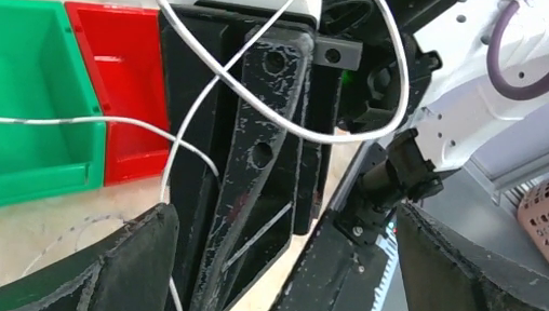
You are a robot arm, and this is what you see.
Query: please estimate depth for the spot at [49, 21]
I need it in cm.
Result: 45.4
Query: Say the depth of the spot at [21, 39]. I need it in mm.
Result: 460
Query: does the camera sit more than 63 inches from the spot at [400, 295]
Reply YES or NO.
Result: NO
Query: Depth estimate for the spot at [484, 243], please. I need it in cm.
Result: 81.9
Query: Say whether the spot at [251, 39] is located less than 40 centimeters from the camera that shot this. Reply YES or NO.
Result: YES
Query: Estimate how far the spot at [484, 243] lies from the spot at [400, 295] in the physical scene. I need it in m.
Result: 0.271
